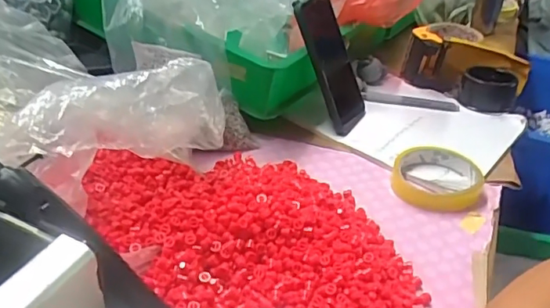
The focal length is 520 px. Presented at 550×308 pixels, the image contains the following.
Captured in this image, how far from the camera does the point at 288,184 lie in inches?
20.59

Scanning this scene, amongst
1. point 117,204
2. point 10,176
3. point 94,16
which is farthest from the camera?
point 94,16

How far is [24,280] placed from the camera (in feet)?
0.848

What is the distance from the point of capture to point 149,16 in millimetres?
580

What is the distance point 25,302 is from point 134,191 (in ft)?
0.933

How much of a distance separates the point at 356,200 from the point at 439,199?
8.6 cm

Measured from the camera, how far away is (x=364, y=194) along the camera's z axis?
1.839 feet

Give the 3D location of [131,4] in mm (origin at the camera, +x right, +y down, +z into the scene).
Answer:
(-168, -175, 604)

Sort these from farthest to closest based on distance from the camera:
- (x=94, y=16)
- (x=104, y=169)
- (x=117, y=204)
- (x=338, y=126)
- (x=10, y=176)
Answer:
(x=94, y=16)
(x=338, y=126)
(x=104, y=169)
(x=117, y=204)
(x=10, y=176)

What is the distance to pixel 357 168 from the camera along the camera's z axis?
603mm

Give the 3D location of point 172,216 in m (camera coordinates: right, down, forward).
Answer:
(-0.091, 0.056, 0.458)

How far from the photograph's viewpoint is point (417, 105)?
2.414ft

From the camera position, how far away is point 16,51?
564 mm

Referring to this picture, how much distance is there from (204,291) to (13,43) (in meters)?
0.351

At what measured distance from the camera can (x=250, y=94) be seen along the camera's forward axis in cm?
65.4

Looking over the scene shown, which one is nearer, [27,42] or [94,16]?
[27,42]

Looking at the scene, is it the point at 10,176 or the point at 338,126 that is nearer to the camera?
the point at 10,176

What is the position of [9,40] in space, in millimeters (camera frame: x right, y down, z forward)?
(-285, -123, 555)

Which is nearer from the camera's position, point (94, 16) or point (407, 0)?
point (407, 0)

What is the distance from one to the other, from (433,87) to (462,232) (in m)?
0.335

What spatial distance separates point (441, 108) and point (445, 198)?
8.98 inches

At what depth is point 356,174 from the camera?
0.593 m

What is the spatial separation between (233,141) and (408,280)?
0.264 metres
